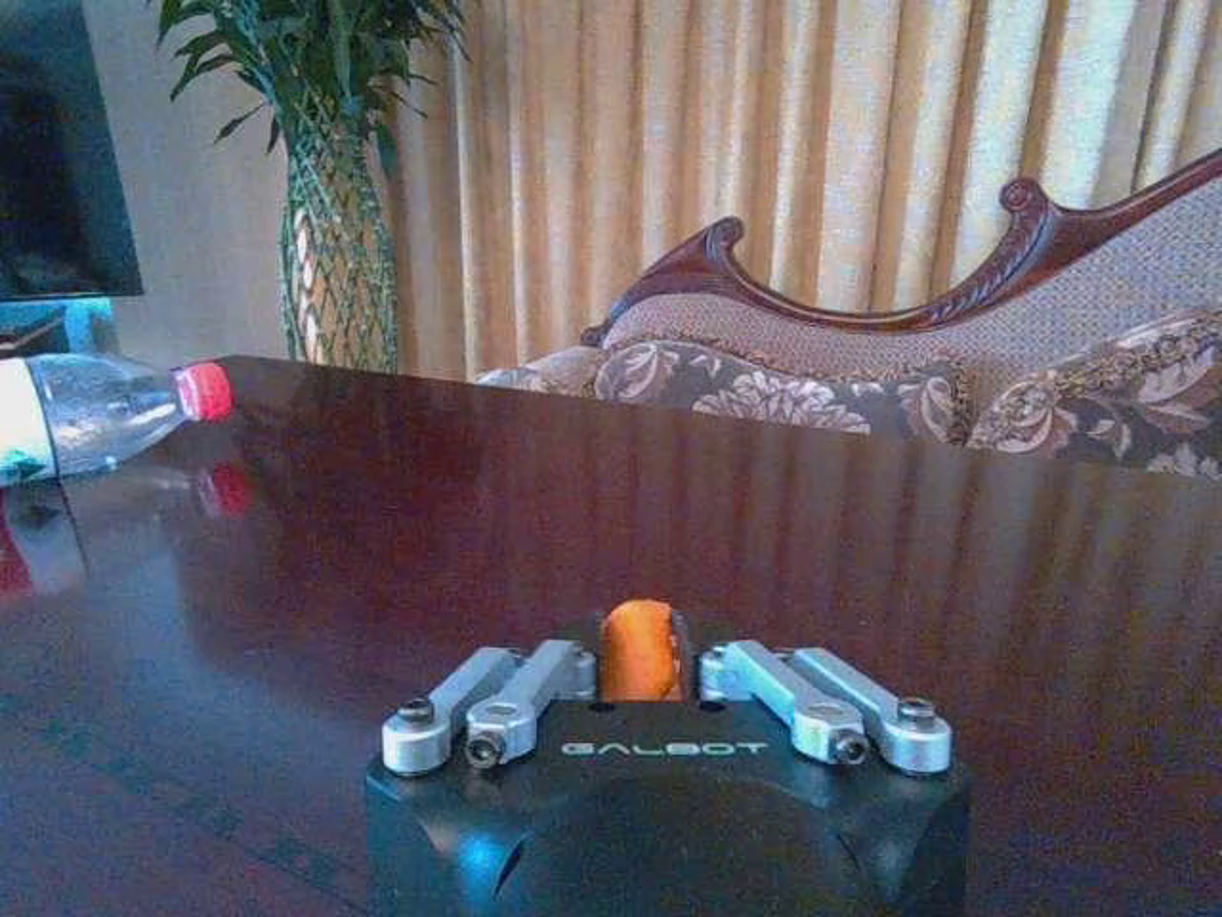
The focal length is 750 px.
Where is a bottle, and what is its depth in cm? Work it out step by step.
Pixel: (79, 411)
Opposite edges: (105, 355), (118, 462)
Apparent span = √((118 - 105)² + (462 - 355)²) = 108 px
True span ≈ 5.7 cm
Depth = focal length · true span / apparent span = 750 · 5.7 / 108 = 39.6 cm
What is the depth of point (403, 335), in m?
2.73
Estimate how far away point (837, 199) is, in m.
1.97
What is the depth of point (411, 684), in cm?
22.8
